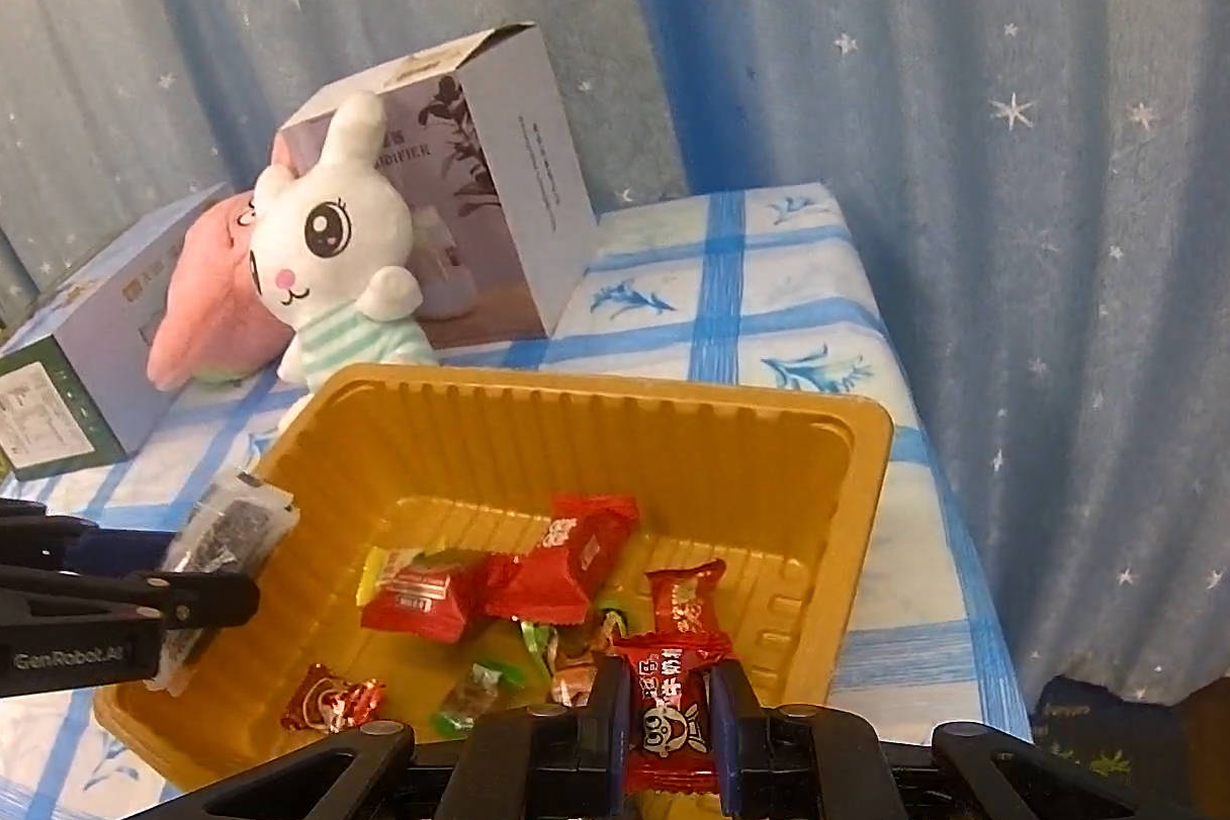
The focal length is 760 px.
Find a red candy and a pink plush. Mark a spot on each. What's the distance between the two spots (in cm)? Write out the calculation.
Red candy: at (555, 583), depth ~ 28.2 cm
Pink plush: at (217, 333), depth ~ 47.0 cm
Gap across the image ~ 32.1 cm
Depth gap = 47.0 - 28.2 = 18.8 cm
Total distance = sqrt(gap across the image**2 + depth gap**2) = sqrt(32.1**2 + 18.8**2) = 37.2 cm
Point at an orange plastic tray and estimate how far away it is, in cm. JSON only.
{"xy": [398, 456], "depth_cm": 36.6}
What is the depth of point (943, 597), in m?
0.277
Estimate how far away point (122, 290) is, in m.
0.488
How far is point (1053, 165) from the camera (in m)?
0.477
